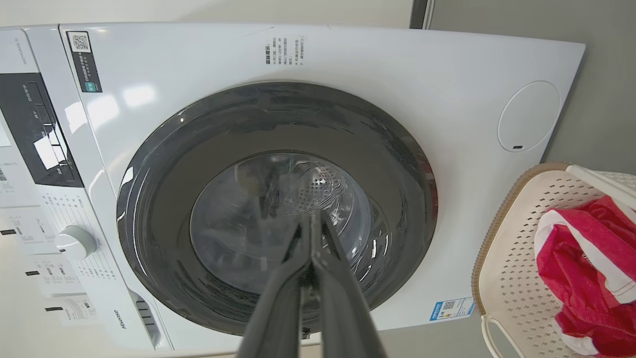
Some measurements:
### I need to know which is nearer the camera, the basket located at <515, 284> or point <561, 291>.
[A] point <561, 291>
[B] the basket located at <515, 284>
[A]

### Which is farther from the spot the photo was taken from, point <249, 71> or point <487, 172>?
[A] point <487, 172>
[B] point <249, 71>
[A]

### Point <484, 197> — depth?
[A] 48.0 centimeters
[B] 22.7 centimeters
[A]

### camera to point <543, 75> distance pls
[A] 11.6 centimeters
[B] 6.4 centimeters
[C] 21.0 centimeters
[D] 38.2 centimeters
[D]

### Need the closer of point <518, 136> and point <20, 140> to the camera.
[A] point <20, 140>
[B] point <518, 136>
[A]

